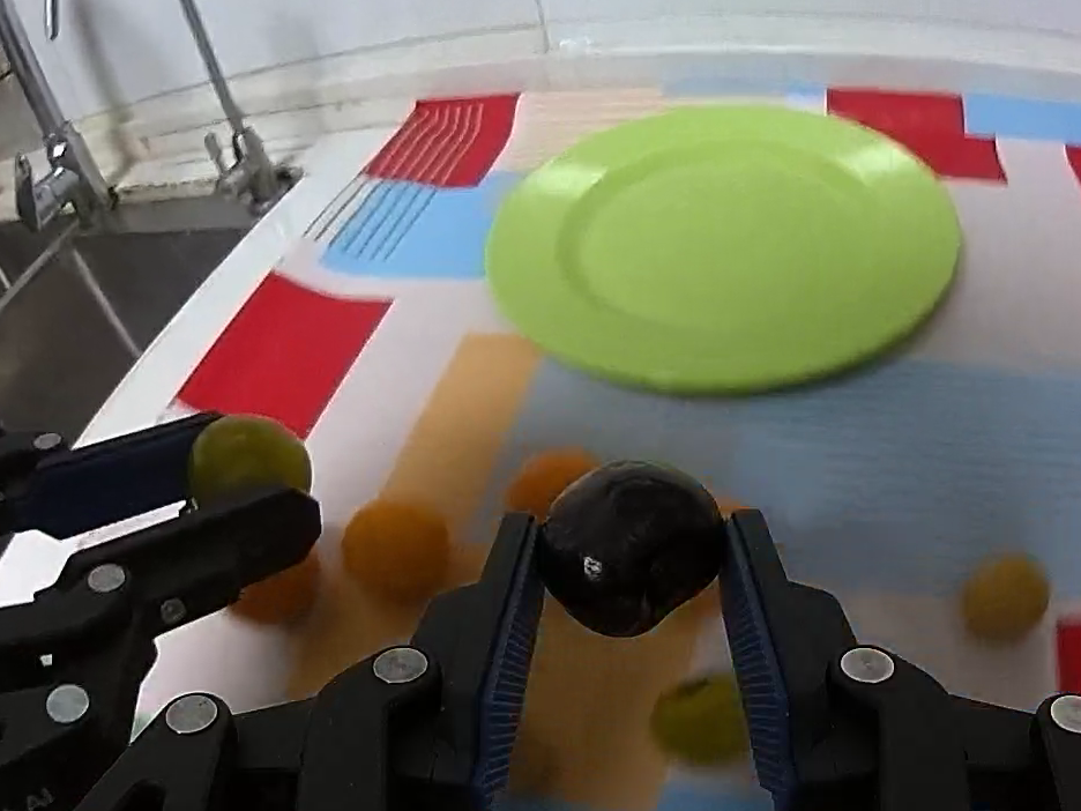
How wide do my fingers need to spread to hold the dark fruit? roughly 0.029 meters
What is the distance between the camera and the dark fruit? roughly 0.101 meters
